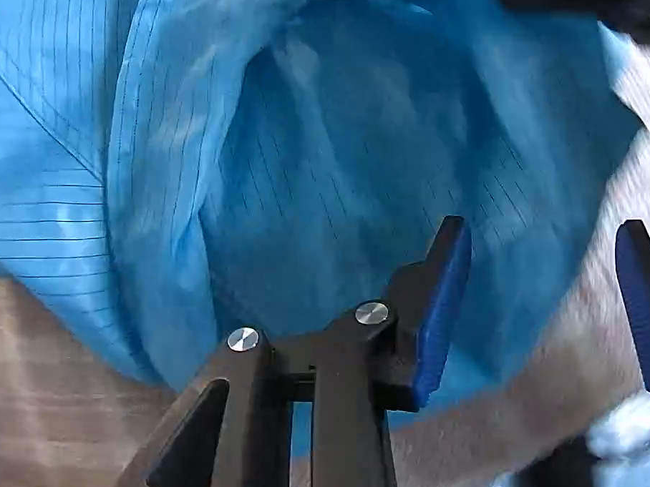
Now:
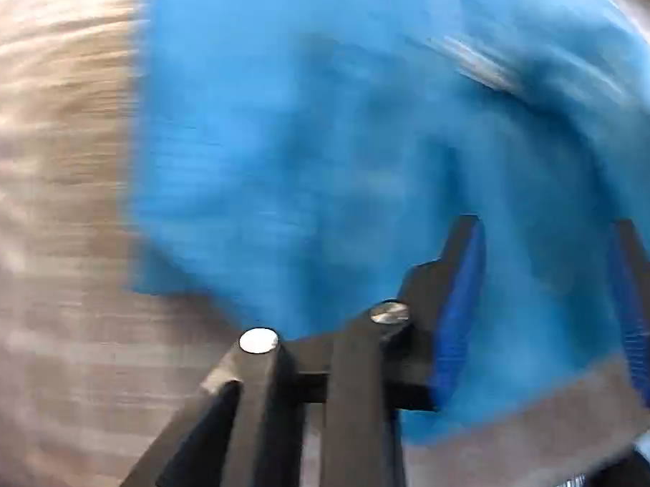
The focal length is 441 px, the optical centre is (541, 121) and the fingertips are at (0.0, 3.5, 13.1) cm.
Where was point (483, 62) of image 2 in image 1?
out of view
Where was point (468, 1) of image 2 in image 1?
out of view
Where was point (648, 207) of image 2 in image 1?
[563, 156]
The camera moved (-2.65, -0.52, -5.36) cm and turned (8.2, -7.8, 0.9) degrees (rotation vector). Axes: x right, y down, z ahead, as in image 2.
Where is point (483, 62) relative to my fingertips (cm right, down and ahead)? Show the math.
In image 1: out of view, so can't triangulate
Depth ≈ 22.8 cm
Right of the camera = (x - centre x) · depth / focal length = (483 - 541) · 22.8 / 441 = -3.0 cm
Down from the camera = (y - centre y) · depth / focal length = (62 - 121) · 22.8 / 441 = -3.1 cm
Offset = (right, down, depth) - fingertips = (-3.0, -3.1, 22.8) - (0.0, 3.5, 13.1) = (-3.0, -6.6, 9.7) cm
Between the fingers? no
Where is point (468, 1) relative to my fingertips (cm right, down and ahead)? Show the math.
In image 1: out of view, so can't triangulate
Depth ≈ 24.8 cm
Right of the camera ≈ -4.3 cm
Down from the camera ≈ -7.0 cm
Offset = (right, down, depth) - fingertips = (-4.3, -7.0, 24.8) - (0.0, 3.5, 13.1) = (-4.3, -10.5, 11.7) cm
Between the fingers? no
